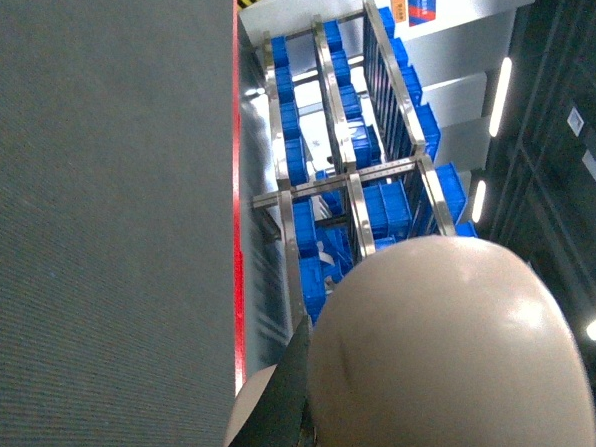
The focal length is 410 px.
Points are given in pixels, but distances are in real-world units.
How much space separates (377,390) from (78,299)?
0.233 metres

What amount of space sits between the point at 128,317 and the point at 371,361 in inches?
10.20

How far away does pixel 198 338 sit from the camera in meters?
0.388

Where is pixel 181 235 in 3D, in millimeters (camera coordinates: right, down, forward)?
(-115, 12, 404)

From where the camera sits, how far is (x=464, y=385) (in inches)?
2.54

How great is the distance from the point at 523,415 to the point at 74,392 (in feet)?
0.800

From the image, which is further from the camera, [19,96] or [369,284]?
[19,96]

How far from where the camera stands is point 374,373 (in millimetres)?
71

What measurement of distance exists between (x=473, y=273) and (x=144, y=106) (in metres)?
0.387

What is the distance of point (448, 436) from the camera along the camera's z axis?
0.064m

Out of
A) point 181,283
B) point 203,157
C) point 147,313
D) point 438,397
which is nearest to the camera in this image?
point 438,397

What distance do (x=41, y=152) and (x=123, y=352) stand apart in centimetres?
13.9

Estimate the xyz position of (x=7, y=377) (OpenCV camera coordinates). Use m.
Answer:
(-0.140, 0.074, 0.198)

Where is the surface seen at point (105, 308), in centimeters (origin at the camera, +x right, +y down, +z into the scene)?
(-12.7, 5.6, 26.9)

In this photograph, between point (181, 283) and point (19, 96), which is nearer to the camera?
point (19, 96)

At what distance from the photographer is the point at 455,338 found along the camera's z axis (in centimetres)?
6.8

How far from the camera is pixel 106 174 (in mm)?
307

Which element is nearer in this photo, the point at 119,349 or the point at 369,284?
the point at 369,284

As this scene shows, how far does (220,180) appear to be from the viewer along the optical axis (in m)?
0.552

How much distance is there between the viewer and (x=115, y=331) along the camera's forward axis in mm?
273

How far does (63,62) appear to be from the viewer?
0.958 feet

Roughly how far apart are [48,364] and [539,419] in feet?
0.779

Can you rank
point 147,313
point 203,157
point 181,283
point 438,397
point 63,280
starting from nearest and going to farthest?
1. point 438,397
2. point 63,280
3. point 147,313
4. point 181,283
5. point 203,157
